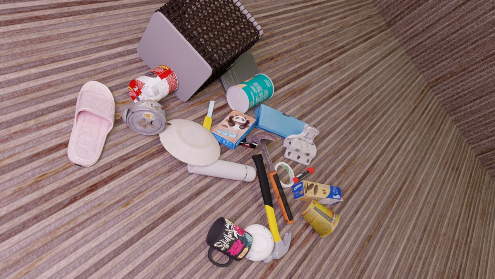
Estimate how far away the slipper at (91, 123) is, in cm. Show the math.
Edges: (100, 82), (84, 166)
Physical size parallel to the image plane ≈ 21.4 cm
Size in pixels = √((100 - 84)² + (166 - 82)²) = 86 px
Focal length ≈ 350 px
Depth = focal length · physical size / size in pixels = 350 · 21.4 / 86 = 87.1 cm
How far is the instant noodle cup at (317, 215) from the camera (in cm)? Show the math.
Edges: (301, 206), (334, 228)
Physical size parallel to the image plane ≈ 13.7 cm
Size in pixels = √((334 - 301)² + (228 - 206)²) = 40 px
Depth = focal length · physical size / size in pixels = 350 · 13.7 / 40 = 119.9 cm
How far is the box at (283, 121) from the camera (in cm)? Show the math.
Edges: (255, 111), (302, 131)
Physical size parallel to the image plane ≈ 19.7 cm
Size in pixels = √((302 - 255)² + (131 - 111)²) = 51 px
Depth = focal length · physical size / size in pixels = 350 · 19.7 / 51 = 135.2 cm
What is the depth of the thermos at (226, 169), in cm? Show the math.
Edges: (187, 164), (256, 175)
Physical size parallel to the image plane ≈ 21.1 cm
Size in pixels = √((256 - 187)² + (175 - 164)²) = 70 px
Depth = focal length · physical size / size in pixels = 350 · 21.1 / 70 = 105.5 cm
